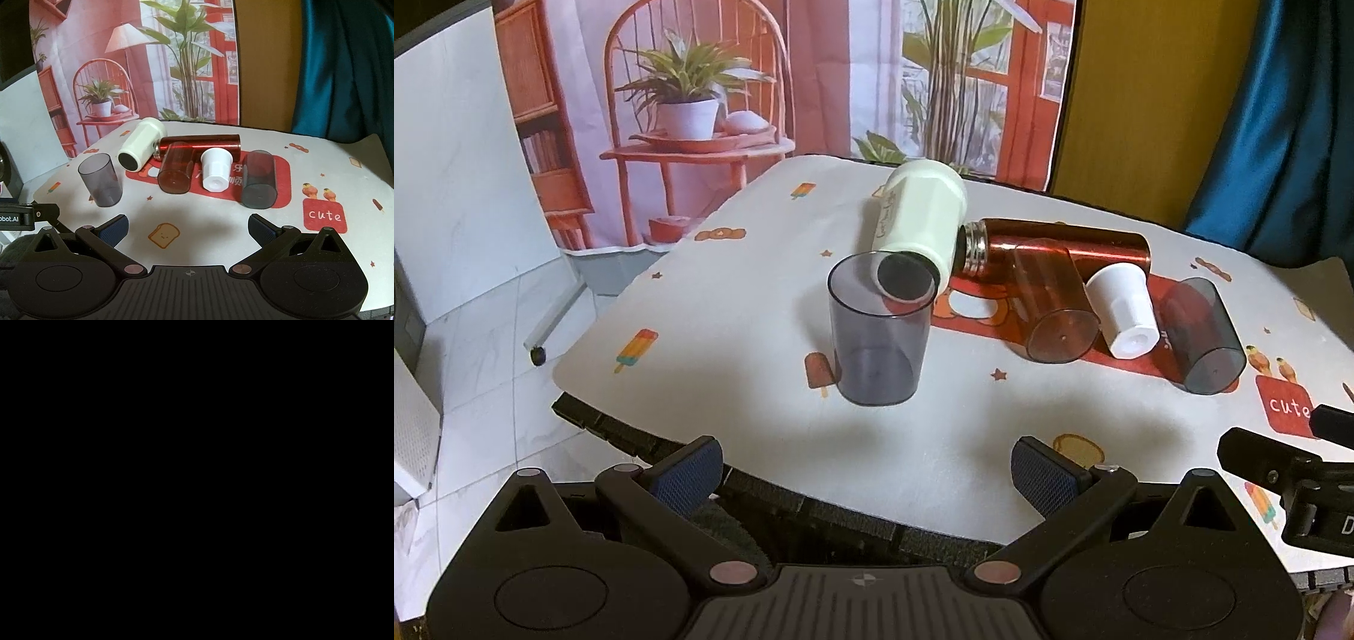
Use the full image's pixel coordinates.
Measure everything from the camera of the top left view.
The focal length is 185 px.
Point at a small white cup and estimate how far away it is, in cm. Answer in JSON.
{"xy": [215, 169], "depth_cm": 32.7}
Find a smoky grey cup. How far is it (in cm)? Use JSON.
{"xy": [100, 180], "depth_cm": 30.3}
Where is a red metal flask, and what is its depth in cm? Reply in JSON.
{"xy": [199, 145], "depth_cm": 39.8}
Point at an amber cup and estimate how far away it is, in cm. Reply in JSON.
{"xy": [176, 171], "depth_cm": 32.7}
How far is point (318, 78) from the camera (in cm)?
36.8
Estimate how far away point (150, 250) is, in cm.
26.3
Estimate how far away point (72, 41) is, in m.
0.643
